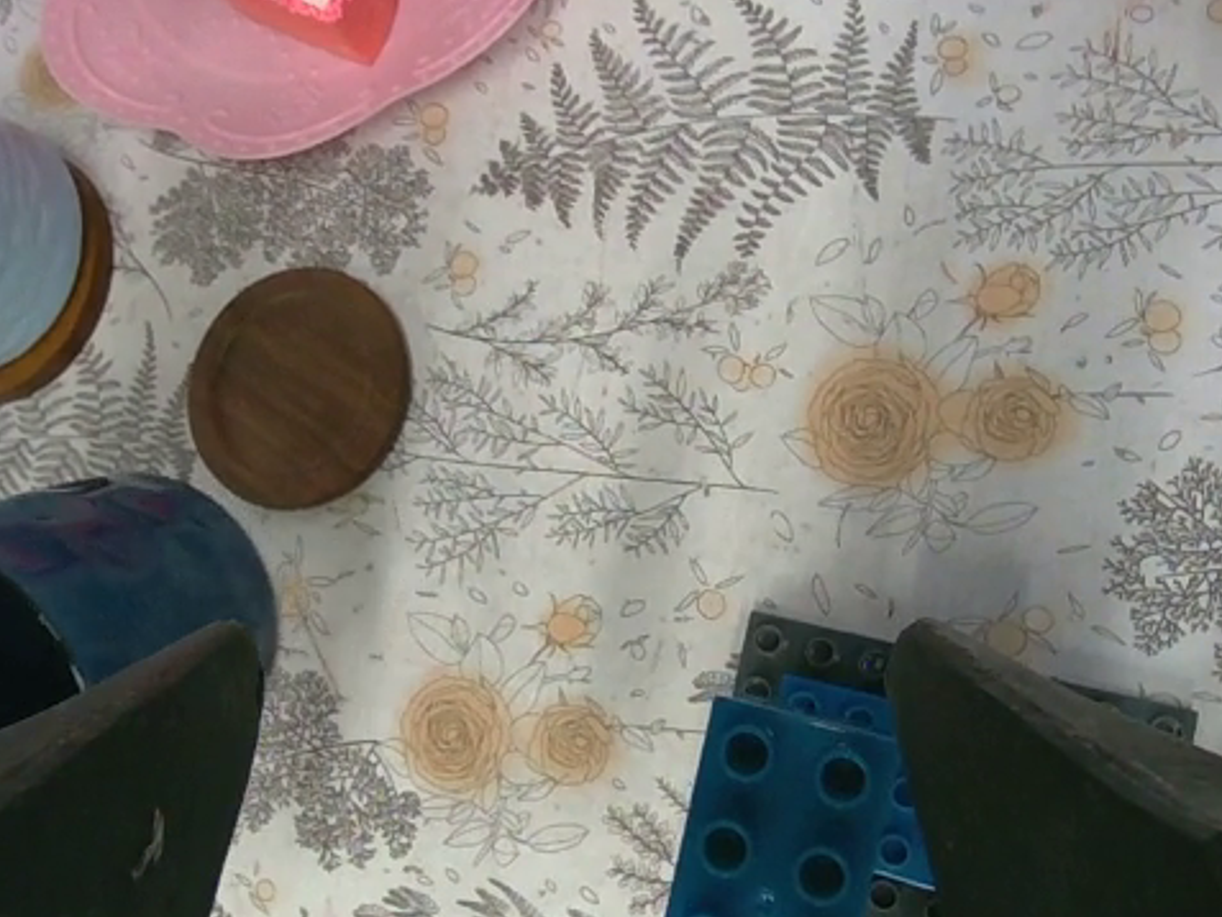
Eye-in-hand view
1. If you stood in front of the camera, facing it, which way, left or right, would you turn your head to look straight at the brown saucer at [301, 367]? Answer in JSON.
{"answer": "right"}
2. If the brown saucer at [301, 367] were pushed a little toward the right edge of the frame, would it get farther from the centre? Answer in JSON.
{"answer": "no"}
